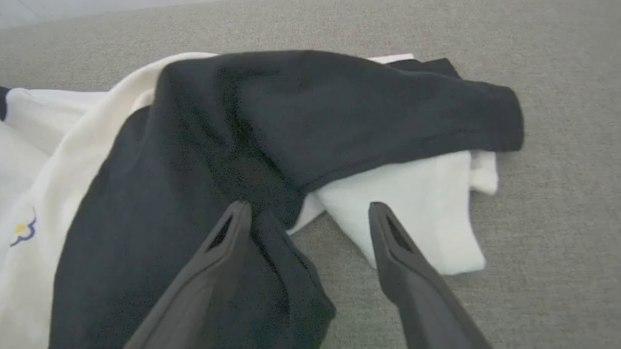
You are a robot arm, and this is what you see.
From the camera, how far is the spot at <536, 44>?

24.1cm from the camera.

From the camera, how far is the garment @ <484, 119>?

16.6cm from the camera.

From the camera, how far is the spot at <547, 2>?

28.6cm from the camera.

